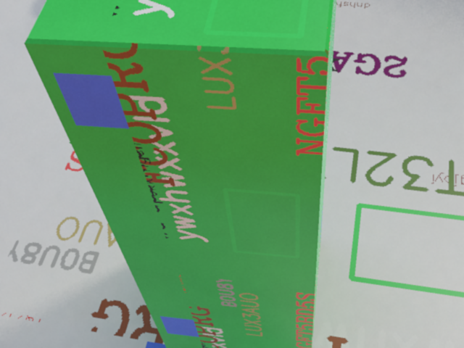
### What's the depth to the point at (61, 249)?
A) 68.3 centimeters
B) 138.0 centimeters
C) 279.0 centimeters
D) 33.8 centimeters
D) 33.8 centimeters

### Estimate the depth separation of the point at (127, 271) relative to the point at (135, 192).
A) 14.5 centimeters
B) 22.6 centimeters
A) 14.5 centimeters

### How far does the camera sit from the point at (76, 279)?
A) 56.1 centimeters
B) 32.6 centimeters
B) 32.6 centimeters

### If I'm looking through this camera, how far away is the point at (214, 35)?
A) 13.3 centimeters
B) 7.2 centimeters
A) 13.3 centimeters

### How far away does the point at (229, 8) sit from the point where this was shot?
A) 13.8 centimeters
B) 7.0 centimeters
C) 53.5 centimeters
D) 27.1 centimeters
A) 13.8 centimeters

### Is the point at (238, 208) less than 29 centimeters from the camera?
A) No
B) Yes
B) Yes

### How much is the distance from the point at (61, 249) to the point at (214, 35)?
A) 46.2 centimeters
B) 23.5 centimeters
B) 23.5 centimeters

